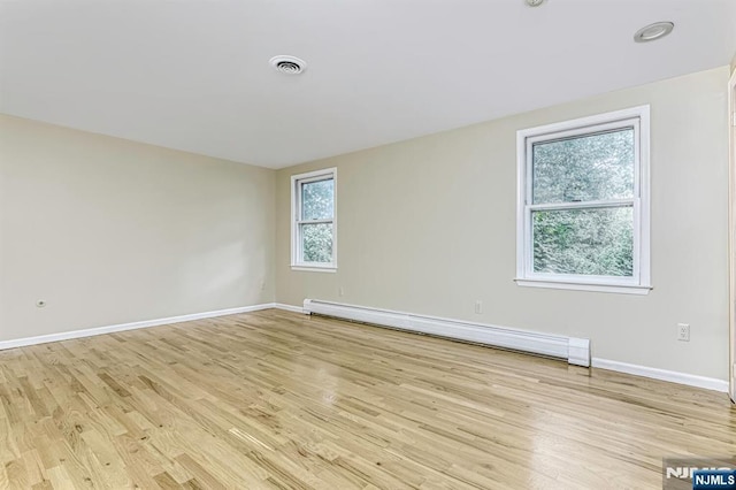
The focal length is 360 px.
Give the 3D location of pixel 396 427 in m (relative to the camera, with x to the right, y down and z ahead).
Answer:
(0.17, 1.07, 2.11)

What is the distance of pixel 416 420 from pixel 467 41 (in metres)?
2.47

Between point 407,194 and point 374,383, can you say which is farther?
point 407,194

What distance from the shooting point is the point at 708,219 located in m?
2.72

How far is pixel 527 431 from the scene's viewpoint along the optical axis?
206 cm

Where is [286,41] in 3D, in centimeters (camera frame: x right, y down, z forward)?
(-54, -136, 240)

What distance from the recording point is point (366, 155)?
5074mm

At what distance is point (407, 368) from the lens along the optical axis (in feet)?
10.3

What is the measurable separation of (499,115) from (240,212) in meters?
4.15

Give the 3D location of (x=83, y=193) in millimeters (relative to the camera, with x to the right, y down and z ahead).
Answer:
(-3426, -616, 4324)

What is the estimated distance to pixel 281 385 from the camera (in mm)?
2762

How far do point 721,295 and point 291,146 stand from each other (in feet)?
15.3

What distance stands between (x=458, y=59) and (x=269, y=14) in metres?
1.35

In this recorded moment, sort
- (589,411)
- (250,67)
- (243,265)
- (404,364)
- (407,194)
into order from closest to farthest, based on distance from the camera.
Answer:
(589,411), (250,67), (404,364), (407,194), (243,265)

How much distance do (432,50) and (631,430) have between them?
106 inches

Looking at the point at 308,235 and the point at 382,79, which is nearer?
the point at 382,79

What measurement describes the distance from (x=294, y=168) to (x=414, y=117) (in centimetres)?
284

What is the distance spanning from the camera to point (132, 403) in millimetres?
2453

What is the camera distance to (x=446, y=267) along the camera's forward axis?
13.9 ft

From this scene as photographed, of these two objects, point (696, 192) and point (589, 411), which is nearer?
point (589, 411)

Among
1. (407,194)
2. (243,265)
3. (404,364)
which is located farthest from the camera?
(243,265)

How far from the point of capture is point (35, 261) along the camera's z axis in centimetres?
398

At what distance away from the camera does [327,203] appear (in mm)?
5750
